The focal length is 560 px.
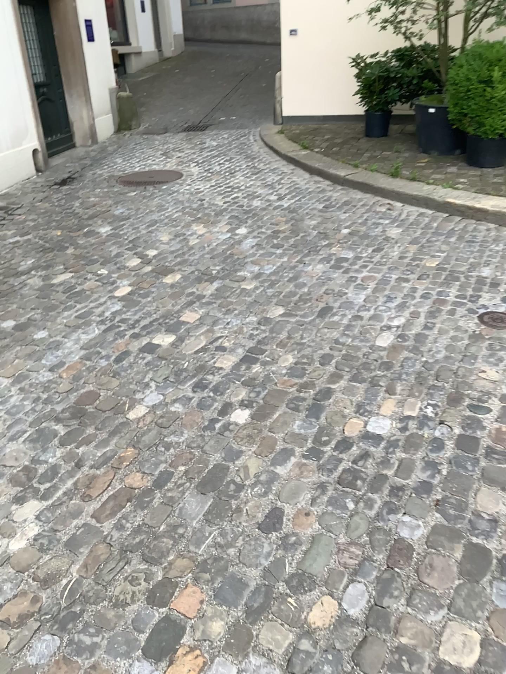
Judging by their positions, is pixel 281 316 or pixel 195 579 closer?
pixel 195 579

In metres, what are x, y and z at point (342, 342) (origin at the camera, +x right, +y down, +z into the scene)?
(0.45, 0.06, 2.81)

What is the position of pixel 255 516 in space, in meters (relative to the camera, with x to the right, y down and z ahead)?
(0.01, 0.62, 1.86)

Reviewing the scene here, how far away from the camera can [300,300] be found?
10.7 feet

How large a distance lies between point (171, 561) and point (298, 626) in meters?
0.44

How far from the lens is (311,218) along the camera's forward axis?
447 centimetres

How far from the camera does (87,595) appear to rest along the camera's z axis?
163 centimetres

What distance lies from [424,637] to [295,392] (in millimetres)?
1159

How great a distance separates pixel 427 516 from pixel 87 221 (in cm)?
396

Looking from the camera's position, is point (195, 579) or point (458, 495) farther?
point (458, 495)

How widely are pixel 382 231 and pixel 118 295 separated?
2.00 m

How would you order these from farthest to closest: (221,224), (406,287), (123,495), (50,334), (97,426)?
(221,224) → (406,287) → (50,334) → (97,426) → (123,495)

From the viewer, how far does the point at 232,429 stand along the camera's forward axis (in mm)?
2275

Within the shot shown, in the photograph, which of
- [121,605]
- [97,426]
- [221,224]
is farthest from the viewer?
[221,224]

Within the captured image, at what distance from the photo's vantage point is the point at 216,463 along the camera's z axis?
210 centimetres

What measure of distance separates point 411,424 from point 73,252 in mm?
2988

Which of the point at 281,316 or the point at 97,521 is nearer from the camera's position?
the point at 97,521

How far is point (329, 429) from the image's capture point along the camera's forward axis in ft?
7.33

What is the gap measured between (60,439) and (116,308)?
1.18 m

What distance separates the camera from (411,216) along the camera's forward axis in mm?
4496

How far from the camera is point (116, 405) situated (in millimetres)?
2451

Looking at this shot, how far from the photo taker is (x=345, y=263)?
3.73 metres

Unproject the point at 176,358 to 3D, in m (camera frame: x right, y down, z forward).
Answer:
(-0.37, 0.14, 2.78)
